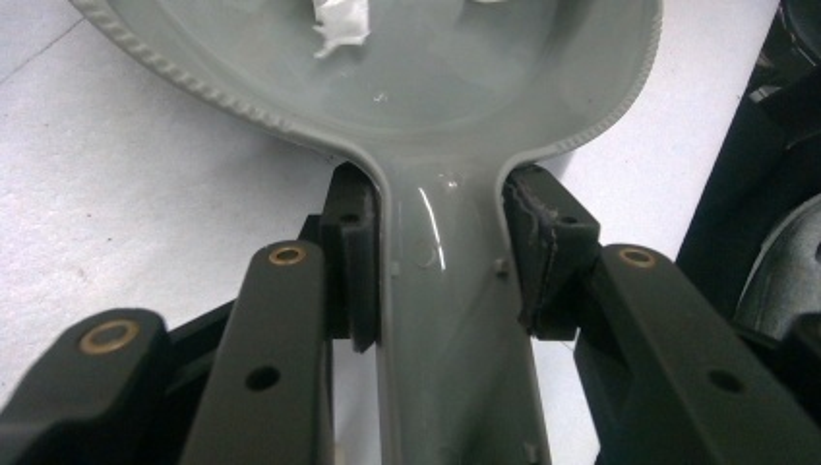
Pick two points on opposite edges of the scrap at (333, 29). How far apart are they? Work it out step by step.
True size ~ 1.7 cm
Edges: (312, 29), (368, 29)
Size in pixels = 368 - 312 = 56 px
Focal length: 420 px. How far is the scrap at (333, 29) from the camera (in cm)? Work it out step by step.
Depth = focal length * true size / size in pixels = 420 * 1.7 / 56 = 12.8 cm
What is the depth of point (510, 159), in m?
0.105
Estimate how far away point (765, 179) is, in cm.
32.8
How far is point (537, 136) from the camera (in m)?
0.119
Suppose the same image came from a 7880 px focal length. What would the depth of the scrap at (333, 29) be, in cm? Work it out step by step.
Depth = focal length * true size / size in pixels = 7880 * 1.7 / 56 = 239.2 cm
